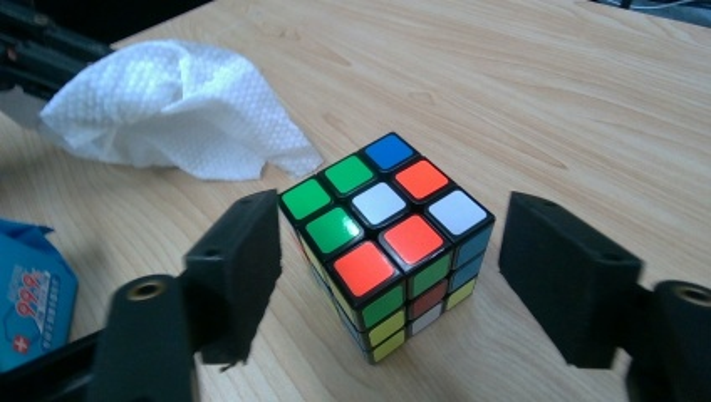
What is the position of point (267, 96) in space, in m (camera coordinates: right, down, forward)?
(-0.045, -0.054, 0.188)

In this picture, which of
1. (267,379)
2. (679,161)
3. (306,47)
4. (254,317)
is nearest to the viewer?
(254,317)

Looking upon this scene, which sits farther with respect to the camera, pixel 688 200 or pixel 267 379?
pixel 688 200

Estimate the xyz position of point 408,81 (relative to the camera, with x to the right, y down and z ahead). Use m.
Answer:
(0.039, -0.088, 0.269)

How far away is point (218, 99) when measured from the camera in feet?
0.59

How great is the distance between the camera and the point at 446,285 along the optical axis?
13.2 cm

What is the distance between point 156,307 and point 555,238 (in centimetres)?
7.8

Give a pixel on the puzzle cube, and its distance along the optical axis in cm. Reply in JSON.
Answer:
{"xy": [386, 240], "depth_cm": 11.7}

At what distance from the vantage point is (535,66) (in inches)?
10.31

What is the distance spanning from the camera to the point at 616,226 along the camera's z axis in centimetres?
17.3

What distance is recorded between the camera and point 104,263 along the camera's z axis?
0.20 meters

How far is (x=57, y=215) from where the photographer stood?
0.740 feet

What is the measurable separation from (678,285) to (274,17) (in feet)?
1.29

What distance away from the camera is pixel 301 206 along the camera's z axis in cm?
12.8

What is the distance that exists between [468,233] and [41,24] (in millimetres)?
207

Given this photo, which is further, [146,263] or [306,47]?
[306,47]

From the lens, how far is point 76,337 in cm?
17.1

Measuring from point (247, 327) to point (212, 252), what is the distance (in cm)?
1.8
